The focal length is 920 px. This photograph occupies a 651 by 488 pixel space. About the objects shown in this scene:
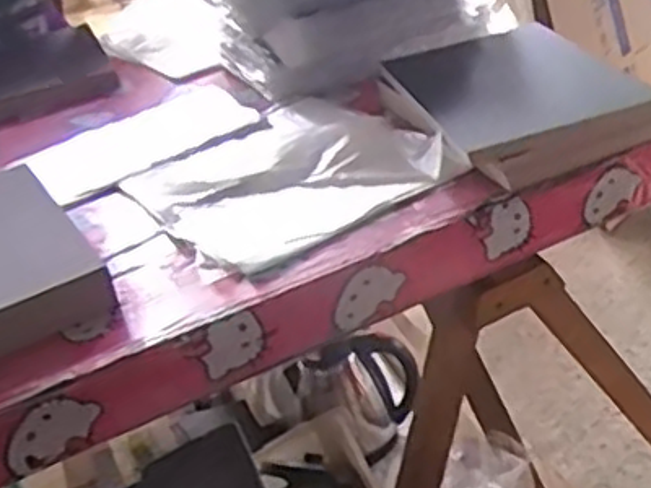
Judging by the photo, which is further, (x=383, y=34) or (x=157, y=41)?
(x=157, y=41)

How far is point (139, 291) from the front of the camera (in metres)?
1.045

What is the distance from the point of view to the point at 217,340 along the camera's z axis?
0.952m

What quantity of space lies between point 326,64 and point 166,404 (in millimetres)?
689

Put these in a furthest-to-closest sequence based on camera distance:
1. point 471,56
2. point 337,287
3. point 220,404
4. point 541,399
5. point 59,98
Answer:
point 541,399 > point 220,404 > point 59,98 > point 471,56 > point 337,287

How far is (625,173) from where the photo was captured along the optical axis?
104.9 centimetres

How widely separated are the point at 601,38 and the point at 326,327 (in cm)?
182.9

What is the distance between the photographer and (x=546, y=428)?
1966mm

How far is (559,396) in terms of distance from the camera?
2.045 metres

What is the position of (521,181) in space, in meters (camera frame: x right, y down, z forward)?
(0.223, -0.071, 1.026)

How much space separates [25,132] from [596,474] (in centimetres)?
122.2

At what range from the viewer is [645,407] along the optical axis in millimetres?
1285

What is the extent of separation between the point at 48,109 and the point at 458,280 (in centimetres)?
92.4

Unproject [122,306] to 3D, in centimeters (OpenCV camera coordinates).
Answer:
(-20.8, 6.4, 103.8)

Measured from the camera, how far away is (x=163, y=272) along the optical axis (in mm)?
1062

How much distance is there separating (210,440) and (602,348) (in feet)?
2.147

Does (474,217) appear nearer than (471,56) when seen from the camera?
Yes

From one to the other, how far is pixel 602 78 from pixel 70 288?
31.51 inches

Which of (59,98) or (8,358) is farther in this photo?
(59,98)

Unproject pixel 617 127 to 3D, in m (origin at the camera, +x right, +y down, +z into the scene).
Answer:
(0.341, -0.136, 1.032)

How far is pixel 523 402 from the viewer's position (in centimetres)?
217.1

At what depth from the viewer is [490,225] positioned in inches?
39.35

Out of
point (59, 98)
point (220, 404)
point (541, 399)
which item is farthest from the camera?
point (541, 399)
